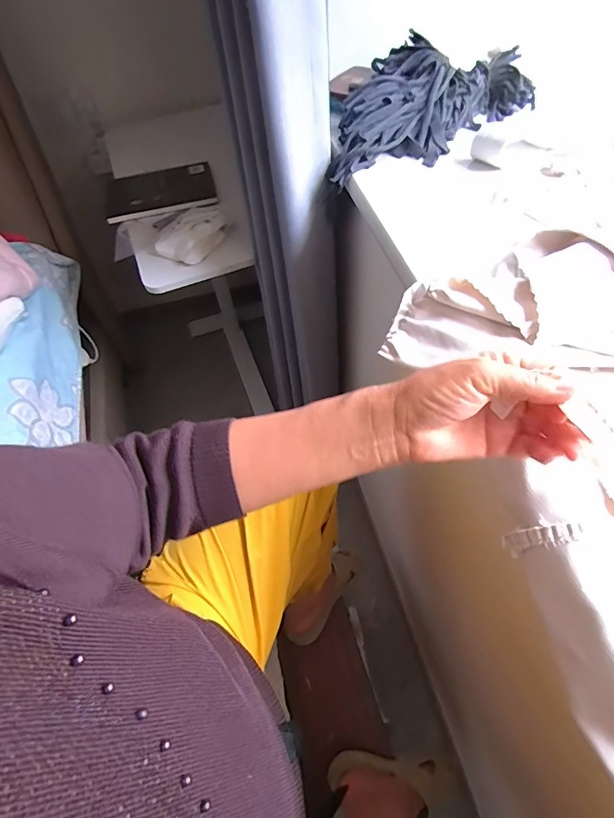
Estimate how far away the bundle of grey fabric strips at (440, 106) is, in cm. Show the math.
Edges: (326, 170), (519, 57)
Actual size ≈ 34.7 cm
Size in the image = √((519 - 326)² + (170 - 57)²) = 224 px
Focal length ≈ 420 px
Depth = focal length · actual size / size in the image = 420 · 34.7 / 224 = 65.1 cm
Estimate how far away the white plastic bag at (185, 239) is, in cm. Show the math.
Edges: (151, 225), (227, 225)
Actual size ≈ 15.4 cm
Size in the image = 227 - 151 = 76 px
Depth = focal length · actual size / size in the image = 420 · 15.4 / 76 = 85.1 cm
